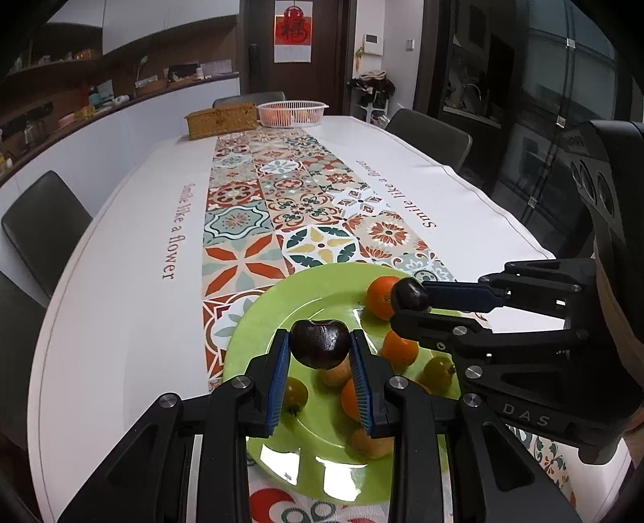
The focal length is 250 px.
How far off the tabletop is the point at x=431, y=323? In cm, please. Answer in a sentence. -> It's 9.9 centimeters up.
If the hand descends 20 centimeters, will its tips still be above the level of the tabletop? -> No.
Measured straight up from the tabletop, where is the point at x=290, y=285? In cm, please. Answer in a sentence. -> It's 2.2 centimeters up.
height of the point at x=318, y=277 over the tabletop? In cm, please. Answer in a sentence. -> It's 2.1 centimeters up.
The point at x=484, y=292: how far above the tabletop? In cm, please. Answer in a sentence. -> Its height is 10.9 centimeters.
